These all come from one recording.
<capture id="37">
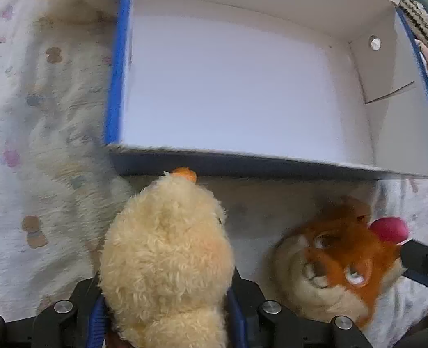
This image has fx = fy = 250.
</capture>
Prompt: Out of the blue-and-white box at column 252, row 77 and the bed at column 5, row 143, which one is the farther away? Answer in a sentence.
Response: Of the blue-and-white box at column 252, row 77 and the bed at column 5, row 143, the more remote from the camera is the blue-and-white box.

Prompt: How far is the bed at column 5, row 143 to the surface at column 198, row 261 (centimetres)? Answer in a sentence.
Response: The actual distance between the bed at column 5, row 143 and the surface at column 198, row 261 is close to 20.5 cm.

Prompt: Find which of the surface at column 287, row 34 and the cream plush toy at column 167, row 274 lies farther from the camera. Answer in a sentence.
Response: Of the pair the surface at column 287, row 34 and the cream plush toy at column 167, row 274, the one farther out is the surface at column 287, row 34.

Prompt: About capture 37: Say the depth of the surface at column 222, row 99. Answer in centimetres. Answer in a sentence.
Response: Measured from the camera, the surface at column 222, row 99 is 24.1 cm away.

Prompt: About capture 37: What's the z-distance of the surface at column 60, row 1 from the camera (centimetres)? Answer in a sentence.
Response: The picture puts the surface at column 60, row 1 at a depth of 20.5 cm.

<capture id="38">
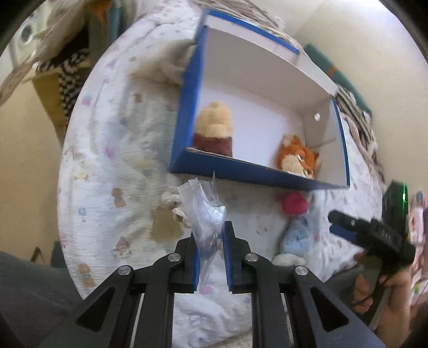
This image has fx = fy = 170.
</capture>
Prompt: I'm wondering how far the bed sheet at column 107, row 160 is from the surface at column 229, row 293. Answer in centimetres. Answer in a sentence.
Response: Going straight from the surface at column 229, row 293 to the bed sheet at column 107, row 160 covers 25.7 cm.

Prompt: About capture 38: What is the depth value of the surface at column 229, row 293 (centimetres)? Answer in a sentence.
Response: The estimated depth of the surface at column 229, row 293 from the camera is 19.9 cm.

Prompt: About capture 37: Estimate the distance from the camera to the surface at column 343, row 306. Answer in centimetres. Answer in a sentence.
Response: From the lens, the surface at column 343, row 306 is about 15.2 cm away.

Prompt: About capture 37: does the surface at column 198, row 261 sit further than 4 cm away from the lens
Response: yes

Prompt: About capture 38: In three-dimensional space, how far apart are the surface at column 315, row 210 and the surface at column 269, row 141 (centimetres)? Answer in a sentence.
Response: Between the surface at column 315, row 210 and the surface at column 269, row 141, the distance is 19.8 cm.

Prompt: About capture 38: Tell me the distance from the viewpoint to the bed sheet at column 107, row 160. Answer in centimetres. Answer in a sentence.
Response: The bed sheet at column 107, row 160 is at a depth of 19.7 cm.

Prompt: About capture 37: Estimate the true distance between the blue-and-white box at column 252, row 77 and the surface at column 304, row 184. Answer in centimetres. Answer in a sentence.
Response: Measured in 3D, the distance from the blue-and-white box at column 252, row 77 to the surface at column 304, row 184 is 12.3 cm.

